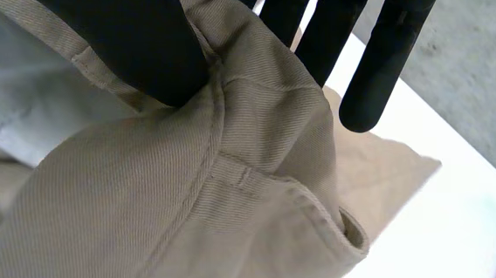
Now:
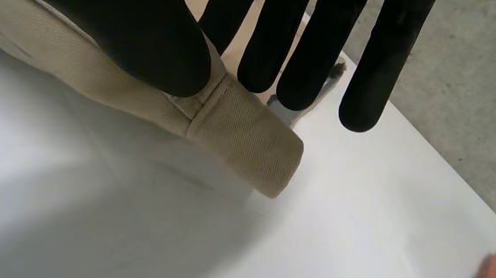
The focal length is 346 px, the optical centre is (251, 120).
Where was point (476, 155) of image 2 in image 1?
out of view
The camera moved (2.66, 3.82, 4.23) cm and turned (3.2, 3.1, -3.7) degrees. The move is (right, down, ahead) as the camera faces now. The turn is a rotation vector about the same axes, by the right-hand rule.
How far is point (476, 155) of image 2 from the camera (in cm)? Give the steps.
Same point in image 1: out of view, so can't triangulate
Estimated depth ≈ 55.0 cm
